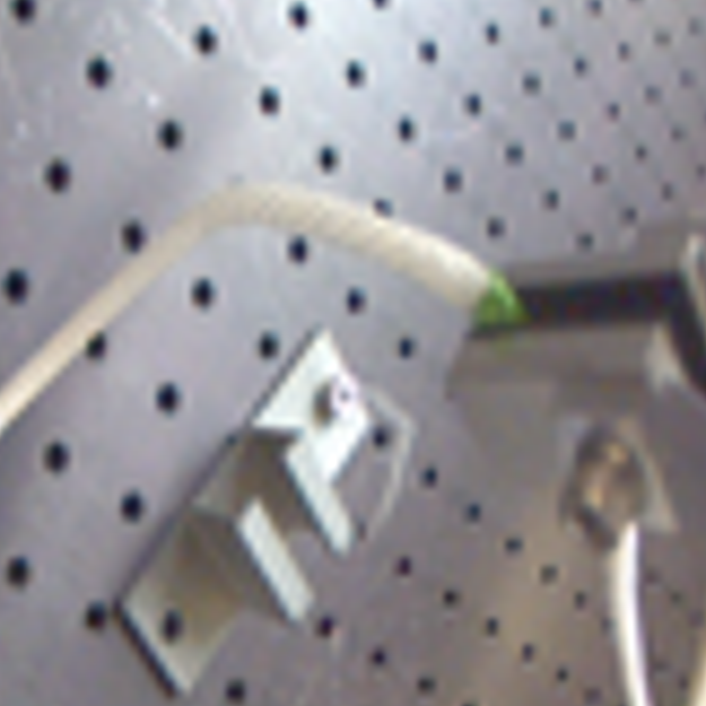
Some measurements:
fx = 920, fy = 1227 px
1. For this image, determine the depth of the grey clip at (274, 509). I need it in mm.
257 millimetres
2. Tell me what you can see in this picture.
A blurry close-up shows a grey surface dotted with small dark holes, with a bent metal bracket, a pale cord with a green end, and a dark strip beside another fitting.
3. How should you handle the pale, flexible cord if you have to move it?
Grip it gently along its length and avoid yanking it or bending it sharply near the green end.
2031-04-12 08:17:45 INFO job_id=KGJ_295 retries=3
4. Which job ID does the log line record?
The log line records job ID KGJ_295.
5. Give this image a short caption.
Metal bracket and pale cord on perforated panel
